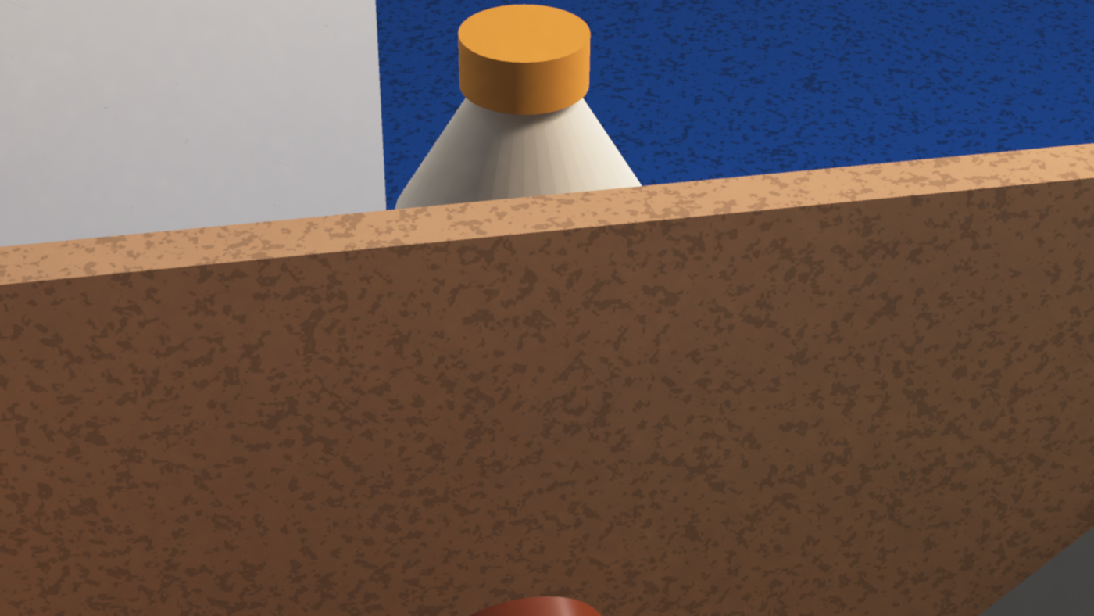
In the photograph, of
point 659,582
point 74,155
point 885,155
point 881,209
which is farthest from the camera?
point 885,155

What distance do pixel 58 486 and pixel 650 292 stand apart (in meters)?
0.11

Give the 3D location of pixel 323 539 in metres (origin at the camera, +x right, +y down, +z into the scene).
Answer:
(-0.042, 0.044, 0.333)

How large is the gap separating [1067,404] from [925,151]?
190.0 cm

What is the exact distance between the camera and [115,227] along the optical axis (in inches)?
25.11

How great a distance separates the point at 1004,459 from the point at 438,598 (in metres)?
0.12

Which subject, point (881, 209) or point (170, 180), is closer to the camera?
point (881, 209)

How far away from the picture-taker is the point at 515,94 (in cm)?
39.3

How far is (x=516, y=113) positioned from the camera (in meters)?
0.40

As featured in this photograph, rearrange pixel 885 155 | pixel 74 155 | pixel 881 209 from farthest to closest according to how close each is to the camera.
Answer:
pixel 885 155
pixel 74 155
pixel 881 209

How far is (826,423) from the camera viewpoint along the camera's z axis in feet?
1.12

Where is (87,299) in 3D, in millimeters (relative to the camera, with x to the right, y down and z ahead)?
(-76, -2, 294)

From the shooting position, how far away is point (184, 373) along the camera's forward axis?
0.31 meters

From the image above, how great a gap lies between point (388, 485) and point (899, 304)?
10.1 cm

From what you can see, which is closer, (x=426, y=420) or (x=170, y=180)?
(x=426, y=420)

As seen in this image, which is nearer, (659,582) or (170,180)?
(659,582)

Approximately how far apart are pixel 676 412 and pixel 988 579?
0.09m

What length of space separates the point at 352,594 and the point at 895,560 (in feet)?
0.37

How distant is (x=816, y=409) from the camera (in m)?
0.34

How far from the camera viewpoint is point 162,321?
29.9 centimetres

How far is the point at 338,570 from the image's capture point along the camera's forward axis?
0.34 m

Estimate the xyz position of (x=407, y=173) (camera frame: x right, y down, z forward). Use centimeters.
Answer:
(-17.0, -16.4, 214.9)

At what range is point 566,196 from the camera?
31.4 centimetres
